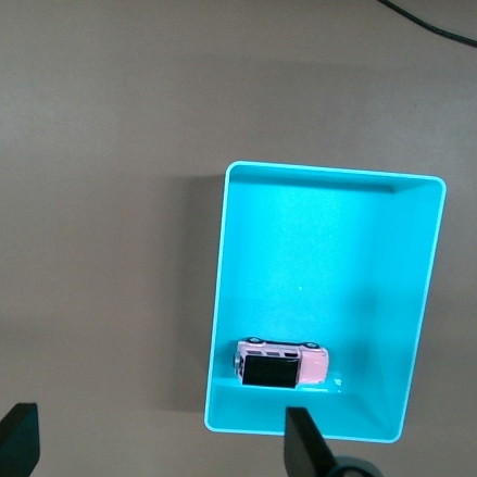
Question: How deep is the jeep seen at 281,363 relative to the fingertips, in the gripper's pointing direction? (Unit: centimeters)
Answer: approx. 35.2 cm

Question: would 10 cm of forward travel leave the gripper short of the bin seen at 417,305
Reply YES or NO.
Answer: YES

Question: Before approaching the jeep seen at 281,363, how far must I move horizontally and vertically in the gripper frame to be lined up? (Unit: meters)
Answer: 0.126 m to the right and 0.108 m down

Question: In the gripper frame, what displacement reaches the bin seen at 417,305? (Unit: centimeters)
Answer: 27.6 cm to the right, 2.8 cm down and 32.0 cm forward

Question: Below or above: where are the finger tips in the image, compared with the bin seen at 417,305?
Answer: below

